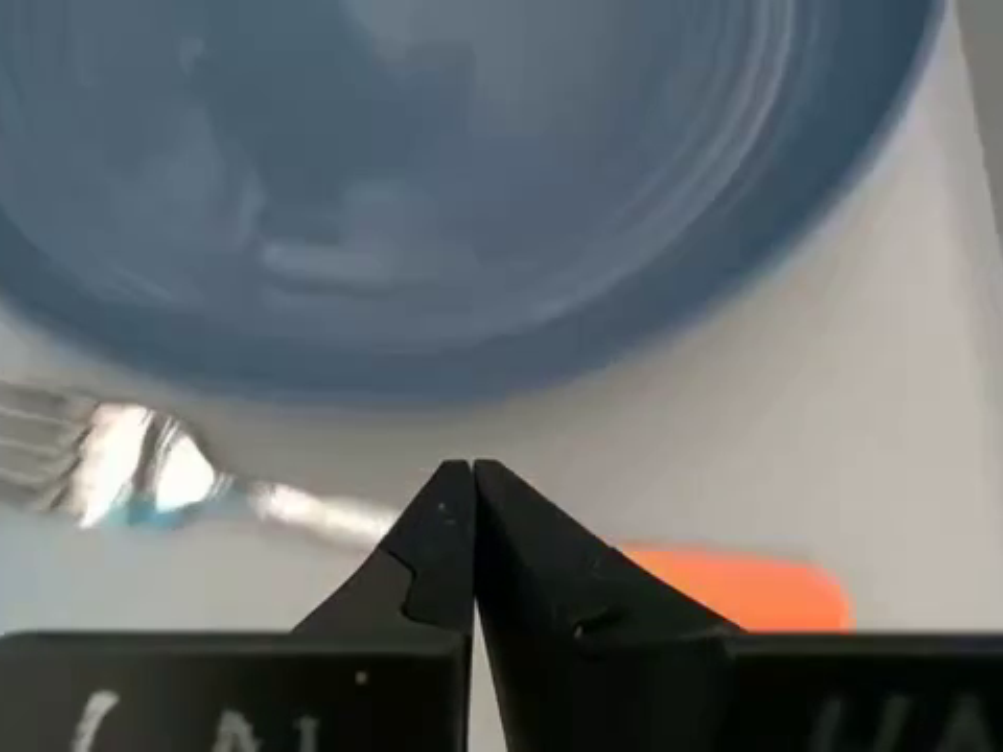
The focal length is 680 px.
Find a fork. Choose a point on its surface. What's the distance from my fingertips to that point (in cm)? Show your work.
Where the fingertips would meet: pixel (474, 502), depth ≈ 11.0 cm
Fork: pixel (92, 460), depth ≈ 14.8 cm
Ahead = object depth - fingertip depth = 14.8 - 11.0 = 3.8 cm
Right of the fingertips ≈ -8.0 cm
Down from the fingertips ≈ -0.2 cm
Straight-line distance = √(ahead² + right² + down²) = √(3.8² + (-8.0)² + (-0.2)²) = 8.9 cm
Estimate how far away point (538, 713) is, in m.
0.070
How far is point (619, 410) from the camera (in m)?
0.146
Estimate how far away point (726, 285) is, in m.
0.133
